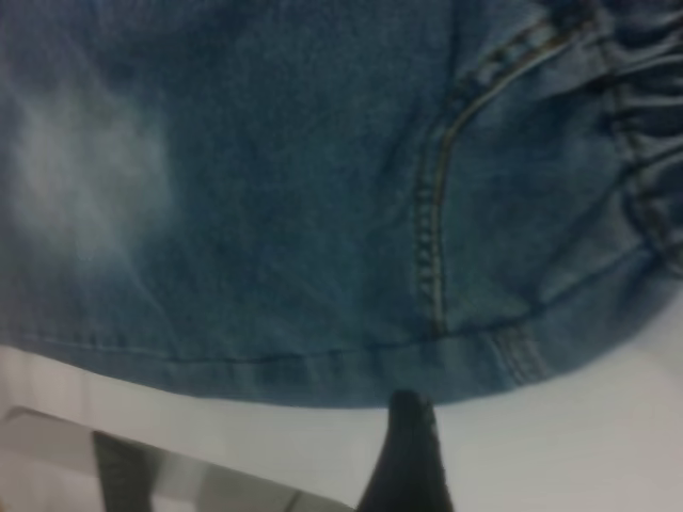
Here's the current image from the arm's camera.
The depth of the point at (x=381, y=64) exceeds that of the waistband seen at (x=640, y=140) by 4.4 cm.
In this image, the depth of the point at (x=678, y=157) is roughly 20.0 cm.
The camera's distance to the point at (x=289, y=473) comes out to 33.9 cm.
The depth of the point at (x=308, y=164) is 28.2 cm.
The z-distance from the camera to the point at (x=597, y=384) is 22.8 cm.
